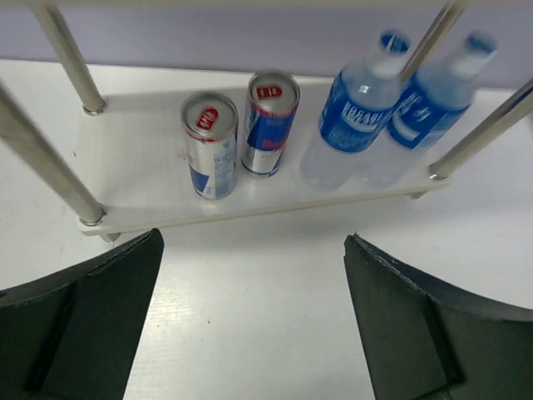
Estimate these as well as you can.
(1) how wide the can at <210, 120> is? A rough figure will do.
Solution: 5 cm
